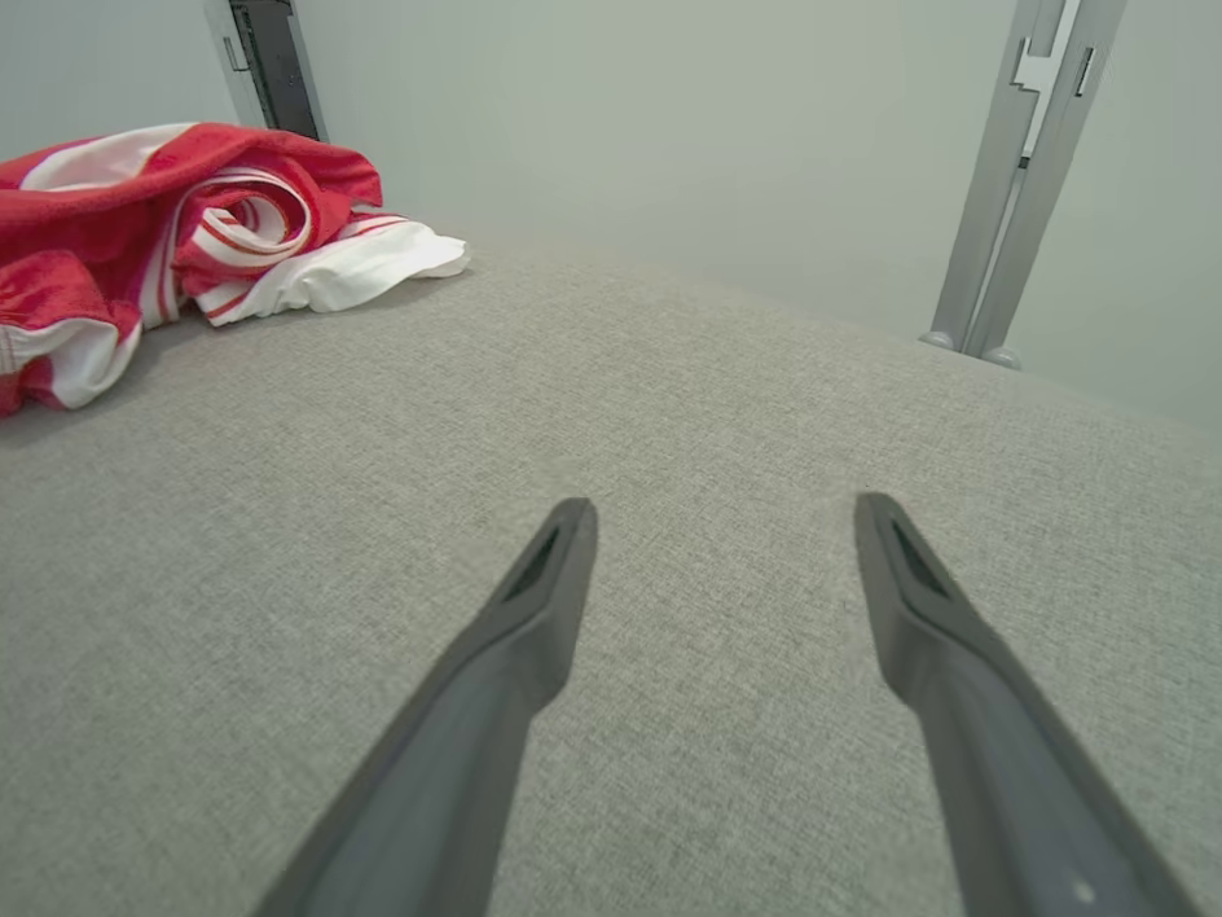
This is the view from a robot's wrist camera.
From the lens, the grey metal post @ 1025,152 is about fifty-five centimetres away.
